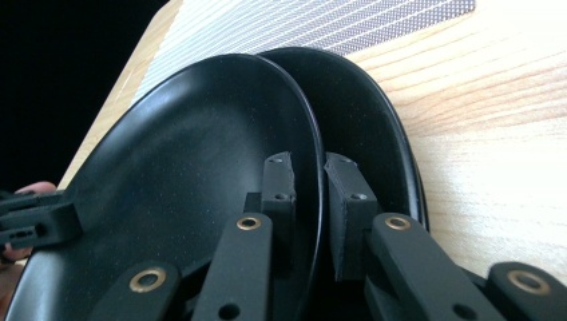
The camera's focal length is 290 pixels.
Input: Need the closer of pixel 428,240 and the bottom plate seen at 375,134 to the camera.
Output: pixel 428,240
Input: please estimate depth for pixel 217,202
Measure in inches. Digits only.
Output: 6.7
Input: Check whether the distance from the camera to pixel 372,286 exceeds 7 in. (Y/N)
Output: N
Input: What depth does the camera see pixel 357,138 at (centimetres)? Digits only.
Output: 10.6
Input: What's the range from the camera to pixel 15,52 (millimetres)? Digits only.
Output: 985
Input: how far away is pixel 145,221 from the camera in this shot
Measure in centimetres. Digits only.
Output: 19.2
